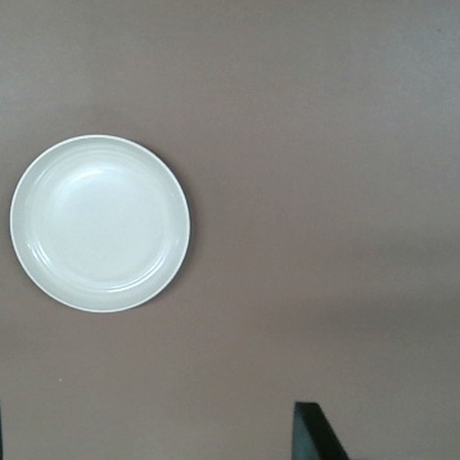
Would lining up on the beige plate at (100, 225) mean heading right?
Nope
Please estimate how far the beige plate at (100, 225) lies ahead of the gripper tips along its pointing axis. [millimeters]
In the gripper's forward direction, the gap from the tips to the beige plate at (100, 225) measures 407 millimeters.
